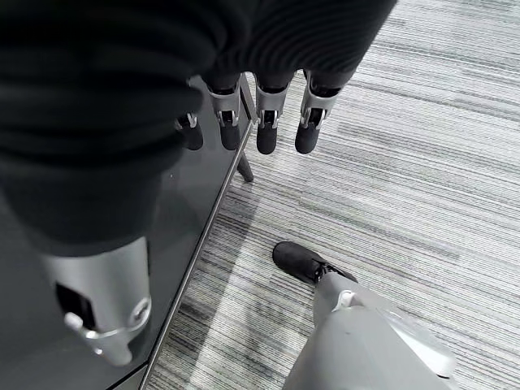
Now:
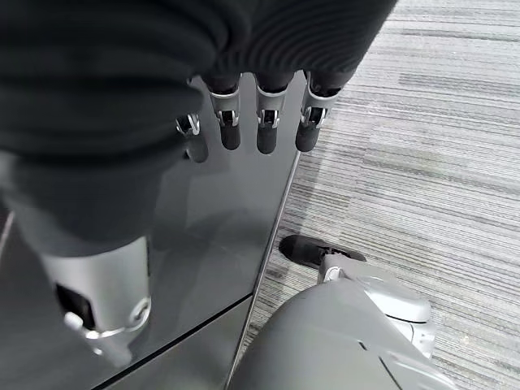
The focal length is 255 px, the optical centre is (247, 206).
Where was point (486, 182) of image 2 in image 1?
[406, 236]
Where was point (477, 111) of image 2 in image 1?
[403, 167]
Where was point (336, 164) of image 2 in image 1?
[273, 203]
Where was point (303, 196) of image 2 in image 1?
[239, 233]
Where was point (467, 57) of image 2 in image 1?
[399, 113]
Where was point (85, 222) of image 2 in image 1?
on the gripper
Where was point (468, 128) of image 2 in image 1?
[394, 182]
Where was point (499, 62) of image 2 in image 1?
[427, 121]
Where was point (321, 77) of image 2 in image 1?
on the gripper
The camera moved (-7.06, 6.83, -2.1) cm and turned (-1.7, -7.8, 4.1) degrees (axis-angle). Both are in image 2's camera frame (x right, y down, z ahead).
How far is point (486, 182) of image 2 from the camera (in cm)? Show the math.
In image 1: (406, 236)
Lens distortion: small
Without the rotation = (406, 236) rotated by (1.7, 7.8, -4.1) degrees = (460, 217)
Shift in y = 217 − 182 = 35 px
Pixels from centre = 217 − 206 = 11 px
Depth = (focal length × move down − pixels from centre × move ahead) ÷ shift = (255 × 6.83 − 11 × (-2.1)) ÷ 35 = (1741.65 − (-23.1)) ÷ 35 = 1764.75 ÷ 35 = 50.4 cm
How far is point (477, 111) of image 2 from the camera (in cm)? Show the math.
In image 1: (403, 167)
Lens distortion: small
Without the rotation = (403, 167) rotated by (1.7, 7.8, -4.1) degrees = (453, 141)
Shift in y = 141 − 111 = 30 px
Pixels from centre = 141 − 206 = -65 px
Depth = (focal length × move down − pixels from centre × move ahead) ÷ shift = (255 × 6.83 − (-65) × (-2.1)) ÷ 30 = (1741.65 − 136.5) ÷ 30 = 1605.15 ÷ 30 = 53.5 cm
